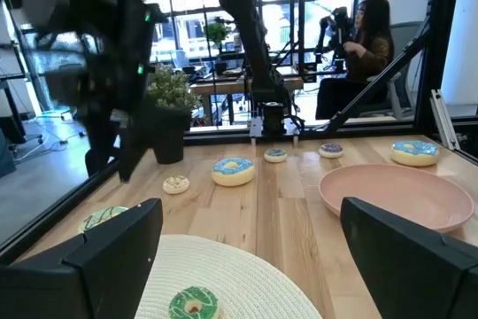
Were the pink plate at (407, 190) exchanged with an item placed at the very middle of the picture, in which direction, right or left, would the pink plate at (407, 190) be carried?
Answer:
Left
Reading the image line by line, starting at the top like a page of text, which of the mint-iced donut at (235, 169) or the green donut at (193, 305) comes earlier?
Answer:
The mint-iced donut
Would a camera move just long enough to touch the green donut at (193, 305) be too short to touch the mint-iced donut at (235, 169)?
Answer:
Yes
